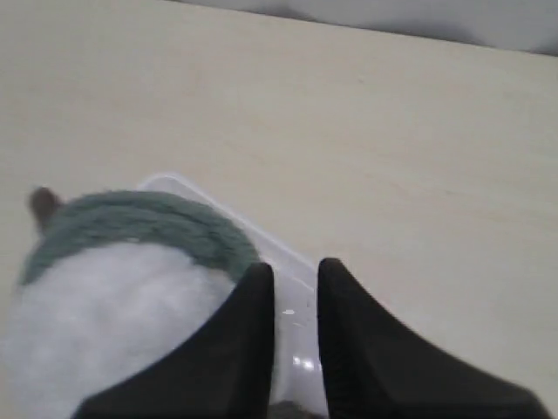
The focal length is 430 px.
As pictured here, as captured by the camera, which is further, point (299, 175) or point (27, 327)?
point (299, 175)

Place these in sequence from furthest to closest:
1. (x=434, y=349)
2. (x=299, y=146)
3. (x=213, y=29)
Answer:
(x=213, y=29) → (x=299, y=146) → (x=434, y=349)

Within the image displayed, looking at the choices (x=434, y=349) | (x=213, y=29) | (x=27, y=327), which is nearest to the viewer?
(x=434, y=349)

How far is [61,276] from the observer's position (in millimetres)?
195

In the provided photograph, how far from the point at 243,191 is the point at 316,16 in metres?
0.218

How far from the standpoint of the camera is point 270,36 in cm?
46.7

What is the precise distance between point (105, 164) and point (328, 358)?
1.234 ft

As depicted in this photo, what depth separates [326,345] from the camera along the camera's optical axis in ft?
0.338

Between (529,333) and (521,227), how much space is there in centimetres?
8.5

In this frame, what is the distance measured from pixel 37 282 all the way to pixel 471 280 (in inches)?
12.18

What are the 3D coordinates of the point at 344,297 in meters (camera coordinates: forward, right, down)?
(0.092, 0.014, 0.023)

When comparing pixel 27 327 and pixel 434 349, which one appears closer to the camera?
pixel 434 349

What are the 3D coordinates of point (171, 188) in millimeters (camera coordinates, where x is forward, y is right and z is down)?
(405, -100, -2)

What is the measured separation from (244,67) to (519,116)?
272 millimetres

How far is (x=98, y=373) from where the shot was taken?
17.6 centimetres

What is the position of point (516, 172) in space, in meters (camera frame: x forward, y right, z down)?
(0.384, 0.211, -0.017)

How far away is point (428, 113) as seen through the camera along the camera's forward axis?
0.415m

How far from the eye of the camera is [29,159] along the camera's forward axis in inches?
17.12

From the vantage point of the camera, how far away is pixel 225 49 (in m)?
0.465

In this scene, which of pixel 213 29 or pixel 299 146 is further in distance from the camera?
pixel 213 29

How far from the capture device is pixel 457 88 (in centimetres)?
42.2

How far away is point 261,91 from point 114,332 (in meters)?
0.308

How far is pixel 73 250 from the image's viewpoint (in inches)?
8.17
